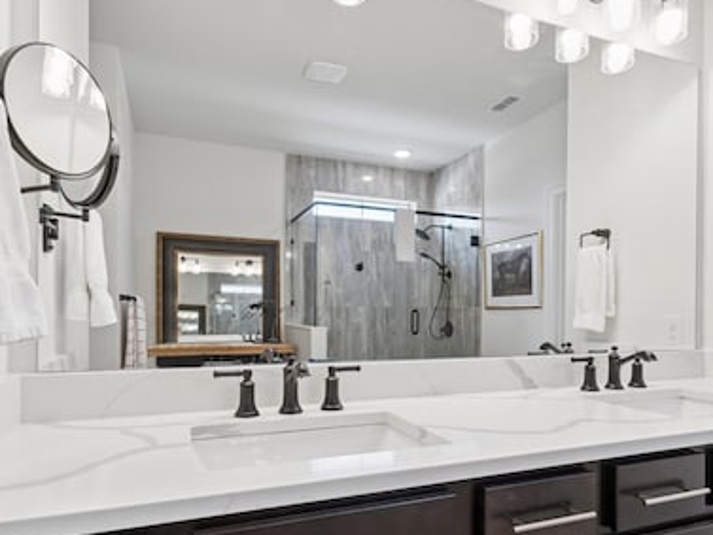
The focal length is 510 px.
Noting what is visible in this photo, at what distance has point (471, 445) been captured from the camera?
0.93 metres

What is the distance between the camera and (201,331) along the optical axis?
133cm

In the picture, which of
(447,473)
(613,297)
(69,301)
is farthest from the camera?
(613,297)

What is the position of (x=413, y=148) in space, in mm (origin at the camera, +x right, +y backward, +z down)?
(180, -1606, -361)

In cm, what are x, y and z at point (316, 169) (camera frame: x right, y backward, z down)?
(-11, -150, -28)

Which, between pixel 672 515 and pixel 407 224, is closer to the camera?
pixel 672 515

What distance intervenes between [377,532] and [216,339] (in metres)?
0.73

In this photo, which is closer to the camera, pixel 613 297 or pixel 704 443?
pixel 704 443

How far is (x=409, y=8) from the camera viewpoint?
1616mm

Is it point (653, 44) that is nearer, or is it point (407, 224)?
point (407, 224)

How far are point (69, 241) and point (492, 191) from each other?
1.22 meters

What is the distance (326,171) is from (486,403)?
0.82m

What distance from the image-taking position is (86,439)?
1000 millimetres

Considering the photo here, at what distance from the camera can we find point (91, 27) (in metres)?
1.33

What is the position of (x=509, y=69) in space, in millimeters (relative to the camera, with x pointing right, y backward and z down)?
(519, -1751, -657)

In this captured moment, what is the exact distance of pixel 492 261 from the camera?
1.64m

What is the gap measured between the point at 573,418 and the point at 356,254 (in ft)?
2.43

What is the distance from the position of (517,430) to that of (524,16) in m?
1.40

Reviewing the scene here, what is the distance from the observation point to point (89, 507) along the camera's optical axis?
639mm

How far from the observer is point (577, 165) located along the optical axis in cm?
184

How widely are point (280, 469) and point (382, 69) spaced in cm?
124

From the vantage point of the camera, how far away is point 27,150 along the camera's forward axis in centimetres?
106

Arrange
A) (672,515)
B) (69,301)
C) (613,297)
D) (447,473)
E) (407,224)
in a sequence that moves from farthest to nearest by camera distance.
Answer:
(613,297), (407,224), (69,301), (672,515), (447,473)
